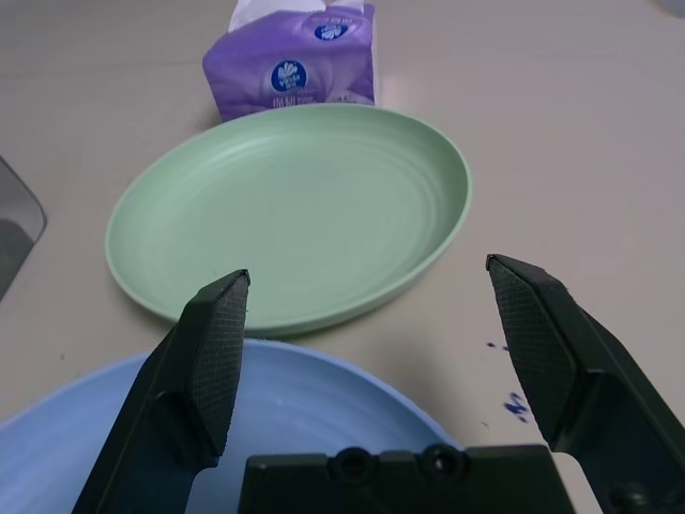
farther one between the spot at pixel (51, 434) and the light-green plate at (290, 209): the light-green plate at (290, 209)
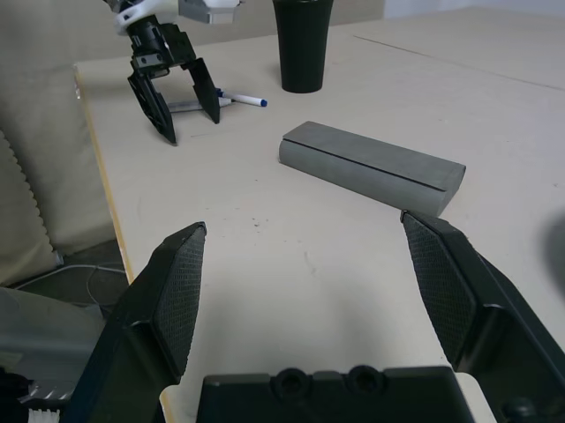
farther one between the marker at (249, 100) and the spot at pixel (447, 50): the spot at pixel (447, 50)
